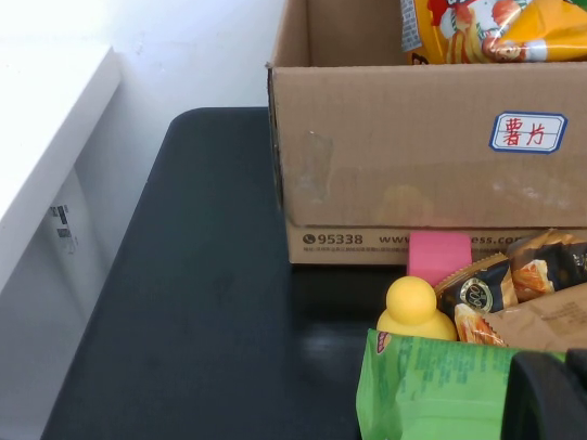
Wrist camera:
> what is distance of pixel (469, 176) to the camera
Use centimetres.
roughly 37.4 cm
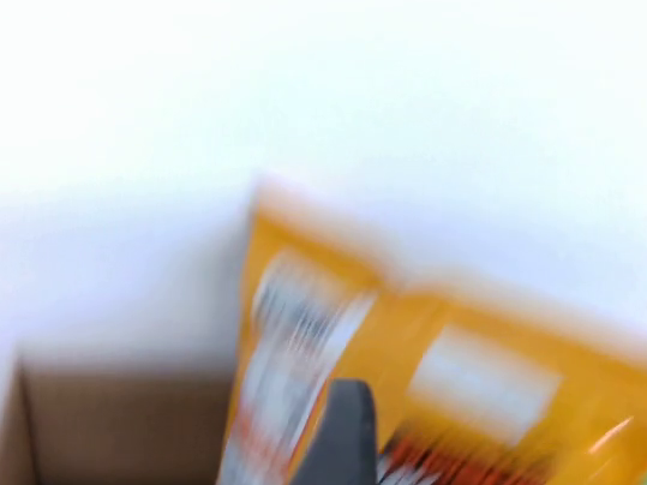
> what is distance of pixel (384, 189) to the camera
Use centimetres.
roughly 34.4 cm
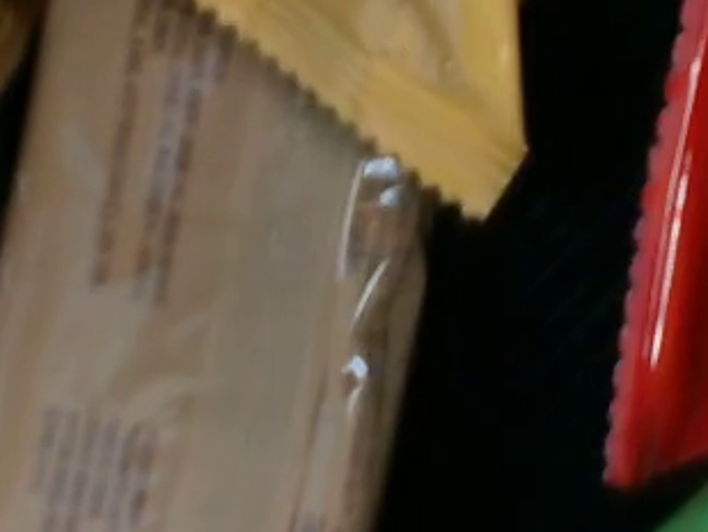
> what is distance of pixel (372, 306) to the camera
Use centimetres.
roughly 17.2 cm
